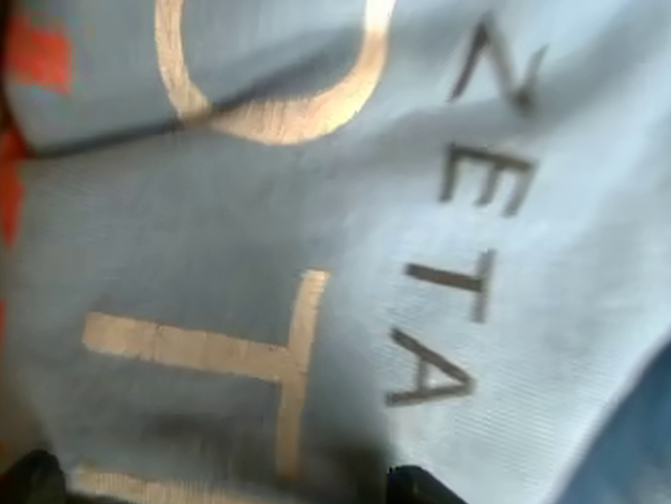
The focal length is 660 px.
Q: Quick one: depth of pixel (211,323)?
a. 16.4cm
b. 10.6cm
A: b
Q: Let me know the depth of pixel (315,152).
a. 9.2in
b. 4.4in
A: b
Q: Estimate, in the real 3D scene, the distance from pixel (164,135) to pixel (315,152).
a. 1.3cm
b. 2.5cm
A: b
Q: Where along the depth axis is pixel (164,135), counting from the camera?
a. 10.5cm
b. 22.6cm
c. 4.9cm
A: a
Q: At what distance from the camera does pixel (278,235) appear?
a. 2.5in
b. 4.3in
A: b
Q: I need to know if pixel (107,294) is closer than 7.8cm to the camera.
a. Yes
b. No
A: b
